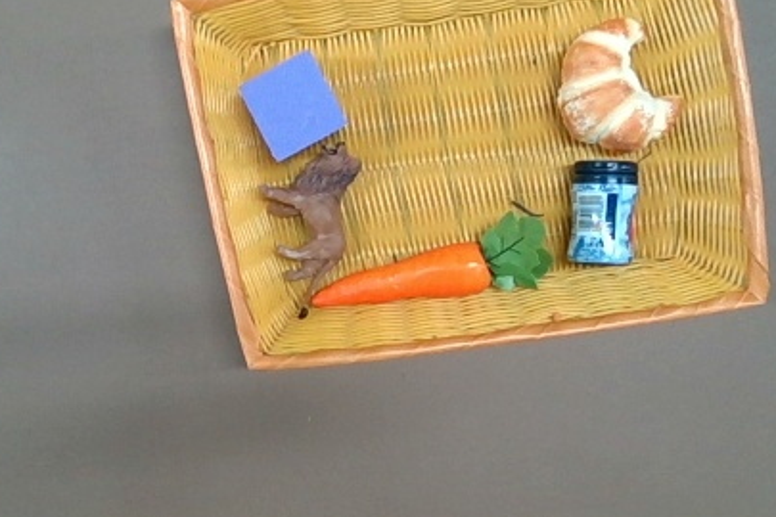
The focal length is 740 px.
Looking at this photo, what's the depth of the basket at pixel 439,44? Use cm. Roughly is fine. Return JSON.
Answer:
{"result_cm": 59}
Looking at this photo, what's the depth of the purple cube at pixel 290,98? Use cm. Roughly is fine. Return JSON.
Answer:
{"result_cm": 54}
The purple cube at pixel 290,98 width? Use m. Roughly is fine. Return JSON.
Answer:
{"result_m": 0.06}
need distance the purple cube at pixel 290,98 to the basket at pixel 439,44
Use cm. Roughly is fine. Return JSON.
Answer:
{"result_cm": 14}
